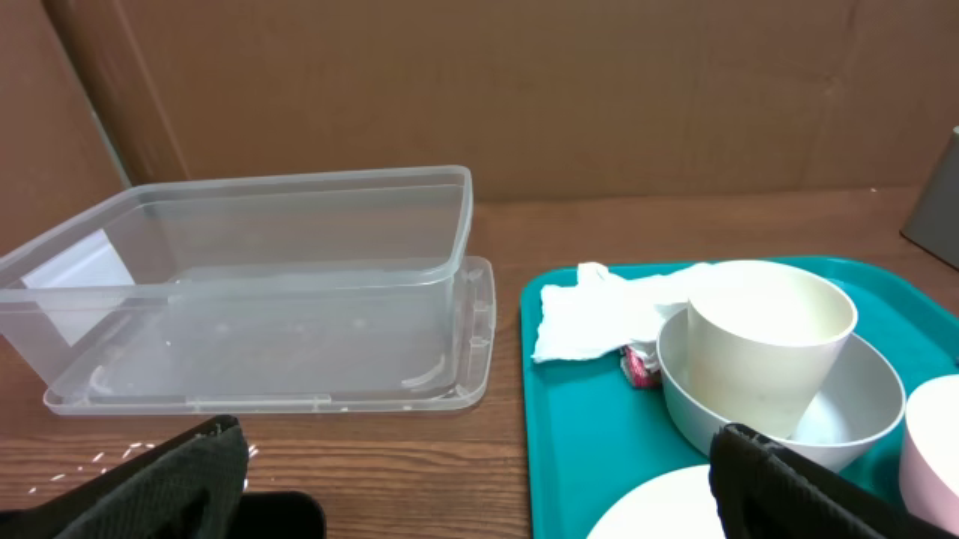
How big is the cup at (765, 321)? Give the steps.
Real span ≈ 8.9 cm
Opposite edges: (714, 412), (795, 268)
Span in the image = √((795 − 714)² + (412 − 268)²) = 165 px
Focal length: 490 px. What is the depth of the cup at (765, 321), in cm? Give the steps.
Distance = focal length × real span ÷ span in the image = 490 × 8.9 ÷ 165 = 26.4 cm
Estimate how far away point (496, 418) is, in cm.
31.3
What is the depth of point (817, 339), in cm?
24.3
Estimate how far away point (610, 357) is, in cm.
34.8
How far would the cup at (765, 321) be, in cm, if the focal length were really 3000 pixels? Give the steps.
Distance = focal length × real span ÷ span in the image = 3000 × 8.9 ÷ 165 = 161.8 cm
